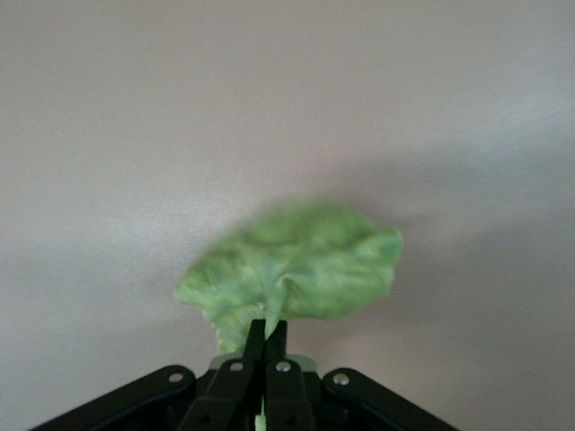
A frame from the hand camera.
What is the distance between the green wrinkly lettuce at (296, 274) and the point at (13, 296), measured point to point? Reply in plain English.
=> About 19.6 cm apart.
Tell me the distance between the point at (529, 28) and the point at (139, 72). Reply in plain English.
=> Straight line: 22.7 cm.
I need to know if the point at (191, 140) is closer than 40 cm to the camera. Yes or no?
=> Yes
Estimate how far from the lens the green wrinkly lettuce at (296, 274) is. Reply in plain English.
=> I'd say 16.2 cm.
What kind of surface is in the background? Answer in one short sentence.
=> It is a plain, greyish, slightly shiny surface that looks like metal.
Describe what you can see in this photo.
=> A black gripper reaches in from the bottom edge, its jaws pinching a wrinkled green leaf that looks like lettuce. The leaf is slightly blurry. Behind it is a plain, greyish surface with a soft sheen and some faint shadows.
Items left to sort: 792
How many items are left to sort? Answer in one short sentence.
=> There are 792 items left to sort.
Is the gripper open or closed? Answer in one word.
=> Closed
